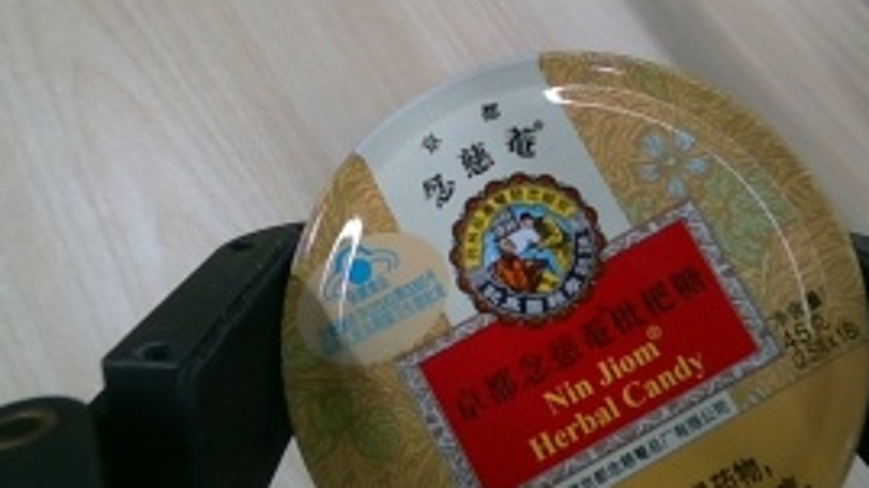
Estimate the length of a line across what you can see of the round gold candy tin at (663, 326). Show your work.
Real span ≈ 5.9 cm
Opposite edges: (285, 326), (867, 326)
Apparent span = 867 - 285 = 582 px
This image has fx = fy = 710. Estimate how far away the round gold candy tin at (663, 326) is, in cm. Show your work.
Distance = focal length * real span / apparent span = 710 * 5.9 / 582 = 7.2 cm
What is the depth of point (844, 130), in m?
0.157
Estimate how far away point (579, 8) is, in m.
0.164
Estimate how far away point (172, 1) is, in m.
0.168
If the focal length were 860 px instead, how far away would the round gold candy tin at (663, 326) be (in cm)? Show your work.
Distance = focal length * real span / apparent span = 860 * 5.9 / 582 = 8.7 cm
